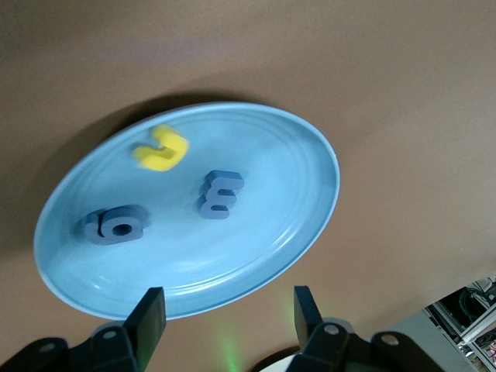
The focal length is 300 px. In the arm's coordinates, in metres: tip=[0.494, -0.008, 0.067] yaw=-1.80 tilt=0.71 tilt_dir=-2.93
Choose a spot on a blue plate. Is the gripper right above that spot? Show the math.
Blue plate: at (207, 263)
Where the gripper would land: (202, 219)
Offset right in the picture ≈ -0.002 m
Offset up in the picture ≈ -0.059 m
Picture right, in the arm's axes = (cos(yaw), sin(yaw)) = (cos(-1.80), sin(-1.80)) = (-0.227, -0.974)
Picture up, in the arm's axes = (-sin(yaw), cos(yaw)) = (0.974, -0.227)
Move = offset right × picture right + offset up × picture up = -0.002 × (-0.227, -0.974) + (-0.059) × (0.974, -0.227) = (-0.057, 0.015) m
New position = tip + move = (0.494, -0.008) + (-0.057, 0.015) = (0.437, 0.007) m
Length of the move = √((-0.057)² + 0.015²) = 0.059 m
Lined up (within 0.02 m)? 0.059 ≥ 0.02, so no
